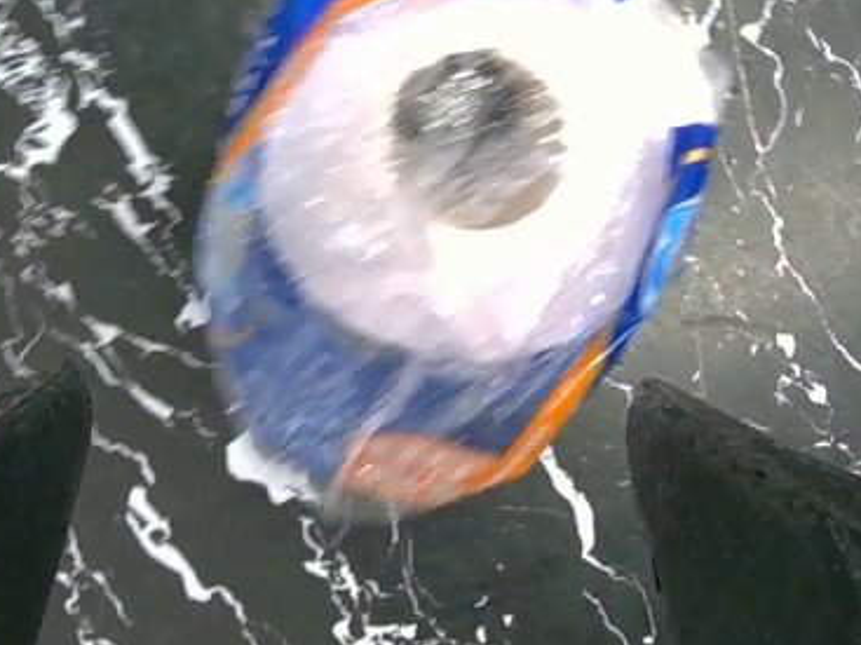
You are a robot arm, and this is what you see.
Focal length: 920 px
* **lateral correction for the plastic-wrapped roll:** right
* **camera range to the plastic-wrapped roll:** 183 mm
